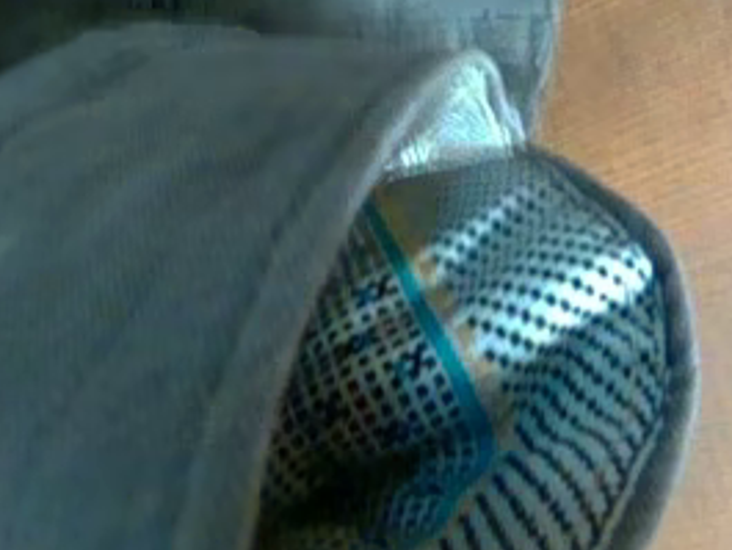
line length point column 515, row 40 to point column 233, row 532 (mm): 156
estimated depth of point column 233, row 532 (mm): 87
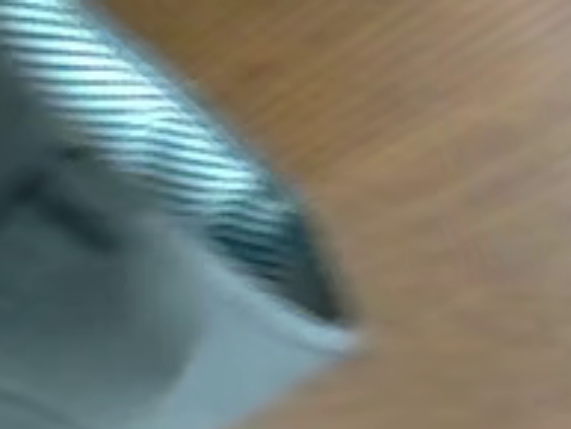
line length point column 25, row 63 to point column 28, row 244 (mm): 30
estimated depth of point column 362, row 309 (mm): 158
